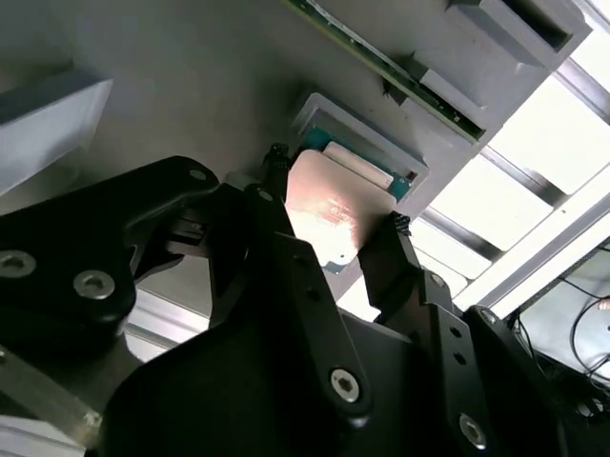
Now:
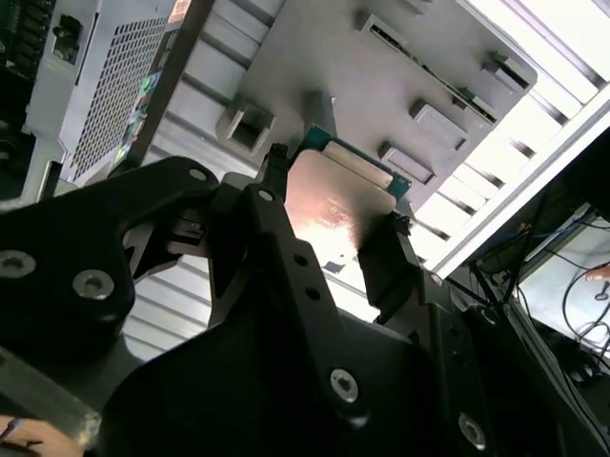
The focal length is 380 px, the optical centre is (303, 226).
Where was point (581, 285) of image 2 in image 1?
[593, 315]
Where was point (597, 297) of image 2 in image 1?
[609, 328]
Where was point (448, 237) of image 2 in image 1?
hidden
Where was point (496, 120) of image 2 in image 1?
[484, 131]
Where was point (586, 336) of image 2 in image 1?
[598, 371]
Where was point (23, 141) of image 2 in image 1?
out of view
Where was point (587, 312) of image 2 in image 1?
[600, 344]
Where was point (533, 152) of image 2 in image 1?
[565, 197]
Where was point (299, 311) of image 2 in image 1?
on the gripper
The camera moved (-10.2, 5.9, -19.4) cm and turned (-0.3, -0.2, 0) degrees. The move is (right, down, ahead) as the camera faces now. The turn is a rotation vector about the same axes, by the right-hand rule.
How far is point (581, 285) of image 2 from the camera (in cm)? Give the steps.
In image 1: (593, 315)
Lens distortion: small
Without the rotation = (593, 315) rotated by (0.3, 0.2, 0) degrees = (595, 313)
Shift in y = 313 - 285 = 28 px
Pixels from centre = 313 - 226 = 87 px
Depth = (focal length * move down - pixels from centre * move ahead) / shift = (380 * 5.9 - 87 * (-19.4)) / 28 = (2242 - (-1687.8)) / 28 = 3929.8 / 28 = 140.3 cm
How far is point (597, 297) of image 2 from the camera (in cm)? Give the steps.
In image 1: (609, 328)
Lens distortion: small
Without the rotation = (609, 328) rotated by (0.3, 0.2, 0) degrees = (611, 326)
Shift in y = 326 - 297 = 29 px
Pixels from centre = 326 - 226 = 100 px
Depth = (focal length * move down - pixels from centre * move ahead) / shift = (380 * 5.9 - 100 * (-19.4)) / 29 = (2242 - (-1940)) / 29 = 4182 / 29 = 144.2 cm
